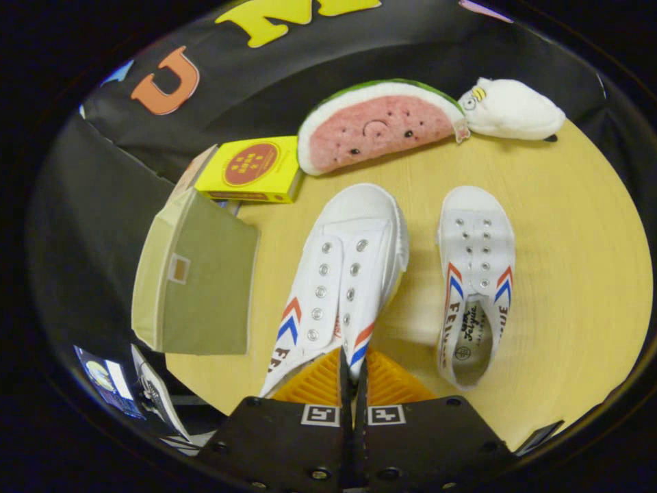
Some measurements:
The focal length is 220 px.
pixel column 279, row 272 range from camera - 33.9 centimeters.
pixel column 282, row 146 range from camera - 42.1 centimeters.
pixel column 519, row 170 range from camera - 21.3 centimeters.
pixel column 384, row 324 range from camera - 22.9 centimeters.
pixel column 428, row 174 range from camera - 28.8 centimeters.
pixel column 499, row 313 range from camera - 14.3 centimeters.
